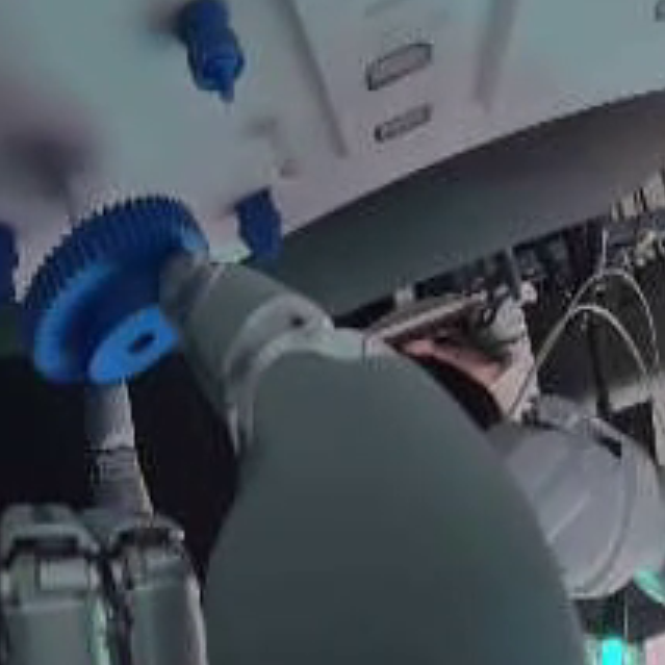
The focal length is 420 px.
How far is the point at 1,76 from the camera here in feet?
0.252

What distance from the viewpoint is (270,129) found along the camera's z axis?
6.31 inches

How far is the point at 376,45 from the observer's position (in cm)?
12.7

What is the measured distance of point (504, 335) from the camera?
1466 millimetres

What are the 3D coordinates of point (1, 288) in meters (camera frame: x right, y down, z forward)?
(-0.114, -0.019, 0.119)

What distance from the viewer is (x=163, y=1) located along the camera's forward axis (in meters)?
0.089

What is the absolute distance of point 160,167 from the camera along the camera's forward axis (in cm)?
14.8

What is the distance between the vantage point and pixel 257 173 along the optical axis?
0.607ft

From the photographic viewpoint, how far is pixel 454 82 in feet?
0.538

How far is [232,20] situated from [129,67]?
2.9cm

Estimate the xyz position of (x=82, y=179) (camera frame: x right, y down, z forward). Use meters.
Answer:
(-0.083, -0.048, 0.129)

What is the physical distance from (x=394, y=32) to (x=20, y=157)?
116mm

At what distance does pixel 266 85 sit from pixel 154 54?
0.043 meters

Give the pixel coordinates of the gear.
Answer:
(107, 295)
